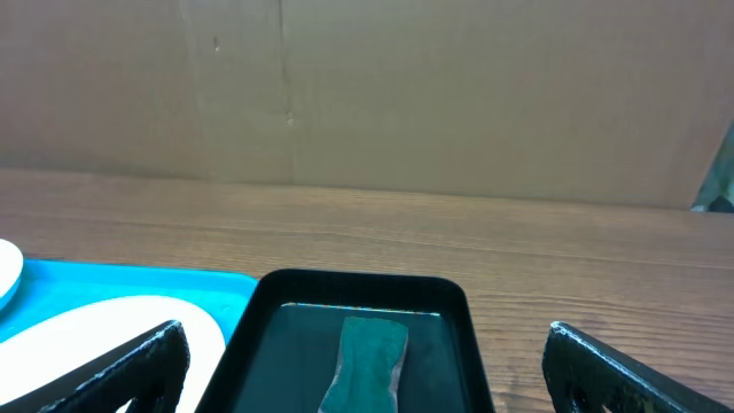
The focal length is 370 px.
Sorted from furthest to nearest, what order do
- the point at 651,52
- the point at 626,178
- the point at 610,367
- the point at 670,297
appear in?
the point at 626,178 > the point at 651,52 > the point at 670,297 > the point at 610,367

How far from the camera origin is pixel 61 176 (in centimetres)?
65.6

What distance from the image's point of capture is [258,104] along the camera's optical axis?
589 mm

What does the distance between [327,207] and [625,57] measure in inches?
18.56

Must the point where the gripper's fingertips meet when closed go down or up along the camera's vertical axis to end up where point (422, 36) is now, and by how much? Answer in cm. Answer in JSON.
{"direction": "up", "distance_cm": 27.2}

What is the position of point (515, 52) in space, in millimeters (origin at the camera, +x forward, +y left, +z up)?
(520, -213, 215)

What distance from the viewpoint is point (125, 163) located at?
664mm

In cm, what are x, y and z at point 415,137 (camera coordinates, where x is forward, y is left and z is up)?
(59.0, -8.2, 10.8)

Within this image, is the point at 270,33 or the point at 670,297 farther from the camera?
the point at 270,33

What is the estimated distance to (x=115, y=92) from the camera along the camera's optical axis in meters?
0.603

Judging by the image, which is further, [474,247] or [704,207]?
[704,207]

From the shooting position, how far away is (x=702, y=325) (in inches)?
14.16

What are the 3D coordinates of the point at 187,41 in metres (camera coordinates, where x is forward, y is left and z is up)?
(0.554, 0.264, 0.245)

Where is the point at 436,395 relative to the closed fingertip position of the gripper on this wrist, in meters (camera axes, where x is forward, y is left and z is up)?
(0.187, -0.056, -0.110)

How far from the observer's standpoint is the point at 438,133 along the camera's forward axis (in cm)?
58.4

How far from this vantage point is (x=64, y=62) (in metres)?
0.588

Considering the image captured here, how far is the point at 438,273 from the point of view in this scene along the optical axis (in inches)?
16.84

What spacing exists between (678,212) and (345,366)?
621 millimetres

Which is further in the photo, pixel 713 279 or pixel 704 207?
pixel 704 207

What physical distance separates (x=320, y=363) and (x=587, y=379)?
26.1cm

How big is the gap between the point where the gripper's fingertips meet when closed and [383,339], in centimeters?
21.2

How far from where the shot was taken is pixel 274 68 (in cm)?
56.0

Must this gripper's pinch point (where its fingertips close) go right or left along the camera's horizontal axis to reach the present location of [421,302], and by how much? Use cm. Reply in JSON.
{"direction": "right", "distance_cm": 5.6}

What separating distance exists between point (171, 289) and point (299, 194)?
0.269 metres

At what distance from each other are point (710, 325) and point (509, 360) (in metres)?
0.219

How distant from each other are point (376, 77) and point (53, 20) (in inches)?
19.60

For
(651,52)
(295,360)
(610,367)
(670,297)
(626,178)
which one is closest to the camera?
(610,367)
